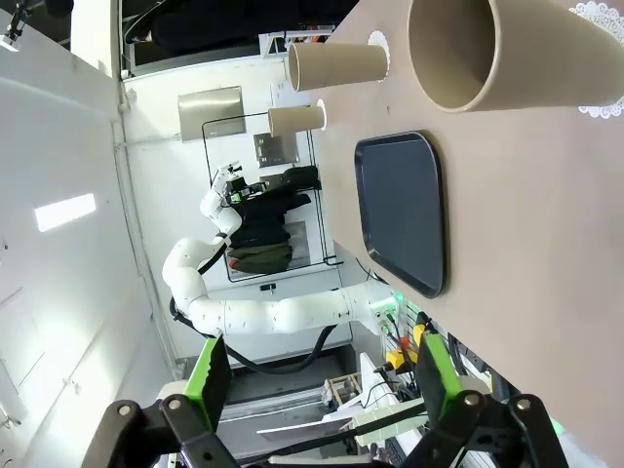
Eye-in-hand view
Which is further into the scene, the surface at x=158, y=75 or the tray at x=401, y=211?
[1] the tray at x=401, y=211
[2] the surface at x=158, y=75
2
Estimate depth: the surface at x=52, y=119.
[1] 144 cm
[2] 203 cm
2
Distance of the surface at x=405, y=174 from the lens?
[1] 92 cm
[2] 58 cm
2
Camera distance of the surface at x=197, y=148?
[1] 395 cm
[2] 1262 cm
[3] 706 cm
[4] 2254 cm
1
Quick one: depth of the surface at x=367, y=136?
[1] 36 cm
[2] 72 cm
2
